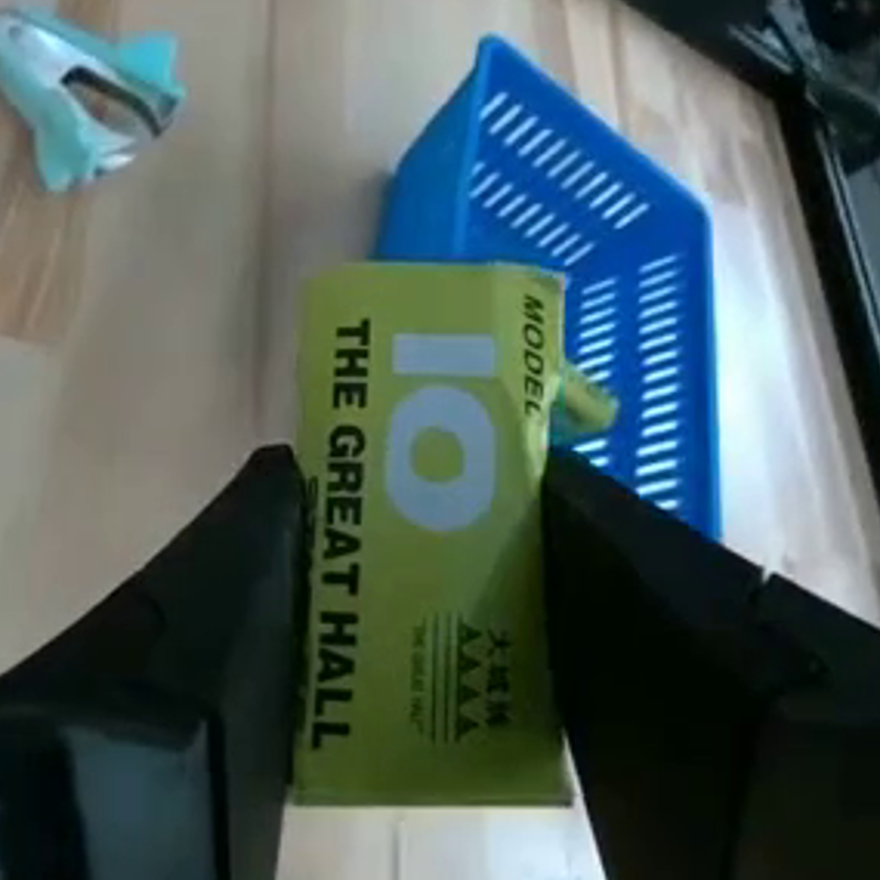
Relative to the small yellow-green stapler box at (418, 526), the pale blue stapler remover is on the left in the image.
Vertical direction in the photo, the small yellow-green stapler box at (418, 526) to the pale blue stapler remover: up.
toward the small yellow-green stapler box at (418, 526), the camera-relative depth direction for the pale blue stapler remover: closer
